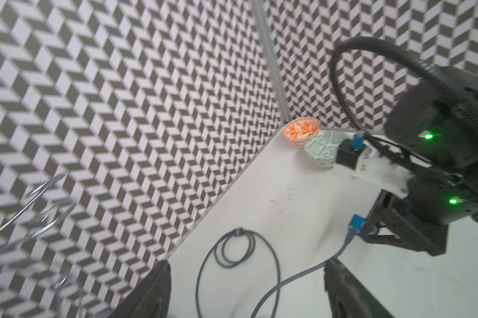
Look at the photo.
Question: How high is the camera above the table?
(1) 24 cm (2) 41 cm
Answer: (2)

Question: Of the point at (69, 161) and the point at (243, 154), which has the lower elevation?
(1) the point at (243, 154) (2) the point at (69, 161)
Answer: (1)

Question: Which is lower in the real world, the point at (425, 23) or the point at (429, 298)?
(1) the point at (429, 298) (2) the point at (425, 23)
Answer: (1)

